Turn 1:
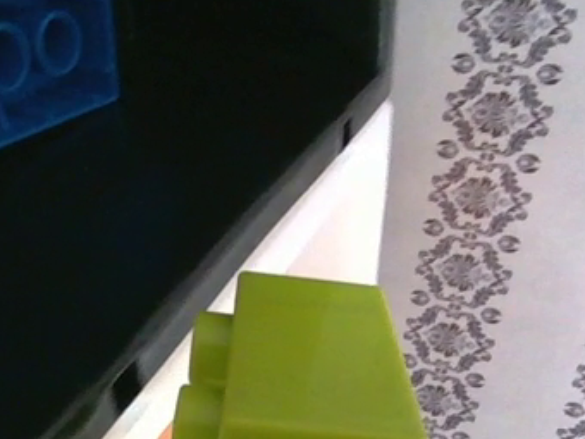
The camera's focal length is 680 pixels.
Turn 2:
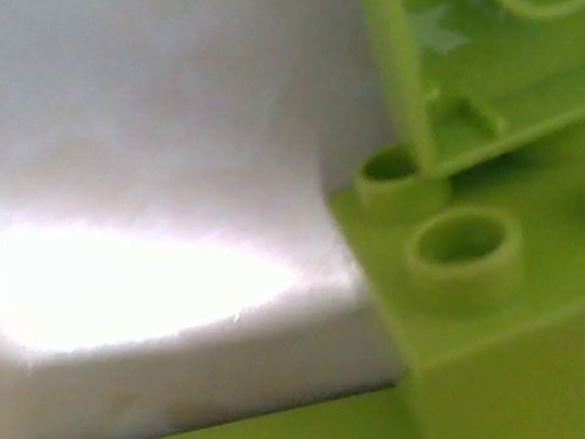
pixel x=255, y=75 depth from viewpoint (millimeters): 70
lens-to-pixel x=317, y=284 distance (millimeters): 84
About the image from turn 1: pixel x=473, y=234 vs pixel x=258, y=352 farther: pixel x=473, y=234
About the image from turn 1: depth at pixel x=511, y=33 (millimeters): 456
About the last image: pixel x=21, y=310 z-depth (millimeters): 77
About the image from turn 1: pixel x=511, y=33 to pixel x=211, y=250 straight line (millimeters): 388
